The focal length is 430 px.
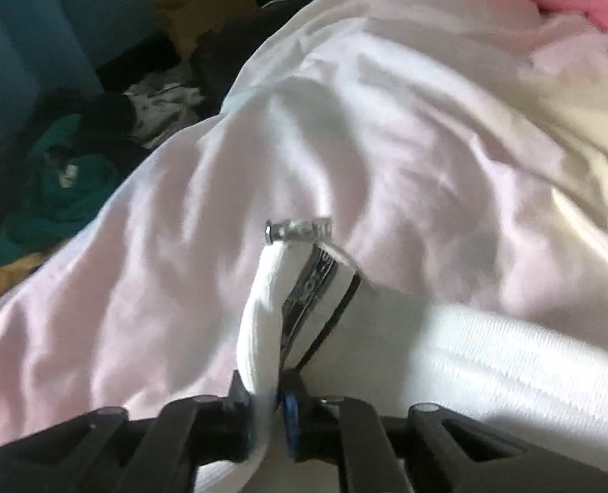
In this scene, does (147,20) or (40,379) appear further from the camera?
(147,20)

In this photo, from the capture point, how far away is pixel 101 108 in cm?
86.1

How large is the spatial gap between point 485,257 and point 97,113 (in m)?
0.900

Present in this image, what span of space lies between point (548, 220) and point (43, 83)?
49.20 inches

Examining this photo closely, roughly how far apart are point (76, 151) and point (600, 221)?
2.825 ft

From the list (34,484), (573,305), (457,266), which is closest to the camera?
(34,484)

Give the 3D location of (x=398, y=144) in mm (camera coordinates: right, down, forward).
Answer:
(55, -60, 246)

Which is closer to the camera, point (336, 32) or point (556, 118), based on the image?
point (556, 118)

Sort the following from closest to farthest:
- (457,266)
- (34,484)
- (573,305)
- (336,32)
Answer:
(34,484)
(573,305)
(457,266)
(336,32)

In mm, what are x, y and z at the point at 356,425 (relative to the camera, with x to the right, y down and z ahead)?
(11, 36, 83)

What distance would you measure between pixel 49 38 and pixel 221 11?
1.621 ft

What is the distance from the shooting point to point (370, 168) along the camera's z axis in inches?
9.41

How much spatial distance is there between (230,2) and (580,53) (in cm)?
102.1

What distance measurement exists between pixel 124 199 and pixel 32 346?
0.106 m

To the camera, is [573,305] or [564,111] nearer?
[573,305]

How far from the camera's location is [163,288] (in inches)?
8.23

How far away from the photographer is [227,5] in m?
1.061

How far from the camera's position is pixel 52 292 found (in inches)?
8.65

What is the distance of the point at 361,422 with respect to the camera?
0.084 meters

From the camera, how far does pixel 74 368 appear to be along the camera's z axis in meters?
0.191

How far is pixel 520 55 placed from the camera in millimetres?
295

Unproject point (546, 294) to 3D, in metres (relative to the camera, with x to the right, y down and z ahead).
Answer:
(0.103, 0.018, 0.163)

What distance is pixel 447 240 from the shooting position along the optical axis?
196 mm
